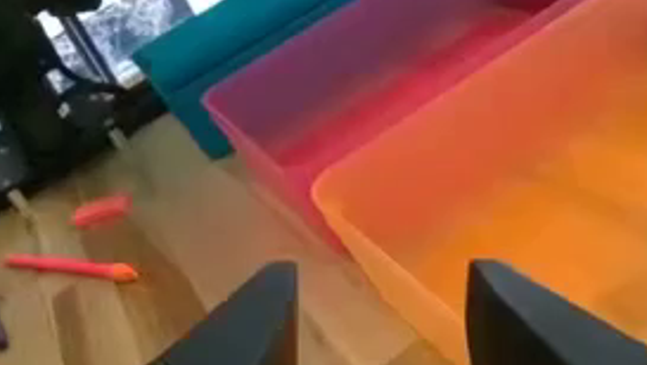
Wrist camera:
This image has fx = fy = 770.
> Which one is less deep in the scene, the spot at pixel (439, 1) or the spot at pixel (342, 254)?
spot at pixel (342, 254)
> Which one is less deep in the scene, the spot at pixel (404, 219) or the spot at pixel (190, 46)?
spot at pixel (404, 219)
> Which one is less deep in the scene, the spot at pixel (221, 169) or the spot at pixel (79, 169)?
spot at pixel (221, 169)
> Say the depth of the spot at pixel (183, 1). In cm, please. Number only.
311.3
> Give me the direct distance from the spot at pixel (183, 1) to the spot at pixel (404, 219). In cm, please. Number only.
288.5
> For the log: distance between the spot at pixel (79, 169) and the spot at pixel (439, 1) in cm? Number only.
36.6
